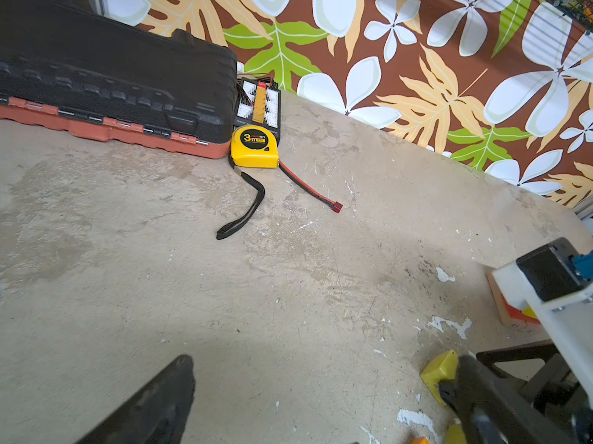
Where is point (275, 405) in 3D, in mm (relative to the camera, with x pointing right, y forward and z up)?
(-15, 202, -129)

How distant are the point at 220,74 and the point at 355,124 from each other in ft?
0.91

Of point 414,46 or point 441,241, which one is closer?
point 441,241

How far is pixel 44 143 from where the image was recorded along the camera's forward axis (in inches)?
11.18

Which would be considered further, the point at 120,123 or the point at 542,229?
the point at 542,229

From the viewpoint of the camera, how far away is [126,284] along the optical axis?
0.741ft

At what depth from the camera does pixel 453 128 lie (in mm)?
567

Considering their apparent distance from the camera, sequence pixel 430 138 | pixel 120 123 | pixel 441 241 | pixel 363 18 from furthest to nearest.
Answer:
pixel 430 138, pixel 363 18, pixel 441 241, pixel 120 123

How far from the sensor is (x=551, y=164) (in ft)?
1.96

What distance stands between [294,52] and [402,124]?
0.889 feet

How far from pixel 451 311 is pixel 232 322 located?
0.25 metres

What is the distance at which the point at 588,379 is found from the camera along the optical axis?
0.456 feet

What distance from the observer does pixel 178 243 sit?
260mm

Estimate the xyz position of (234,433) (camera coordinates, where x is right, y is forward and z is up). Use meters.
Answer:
(-0.041, 0.186, -0.136)

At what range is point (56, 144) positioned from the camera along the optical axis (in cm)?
28.7

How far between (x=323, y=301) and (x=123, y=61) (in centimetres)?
31.7

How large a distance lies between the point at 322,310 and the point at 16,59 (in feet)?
1.12

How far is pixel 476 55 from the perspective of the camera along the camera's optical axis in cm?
46.6

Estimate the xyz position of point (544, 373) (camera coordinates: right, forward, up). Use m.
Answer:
(0.169, 0.163, -0.097)

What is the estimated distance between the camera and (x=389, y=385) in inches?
9.15

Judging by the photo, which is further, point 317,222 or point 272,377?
point 317,222

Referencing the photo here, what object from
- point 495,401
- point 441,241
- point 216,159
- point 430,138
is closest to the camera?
point 495,401

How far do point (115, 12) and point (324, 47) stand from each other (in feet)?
1.22
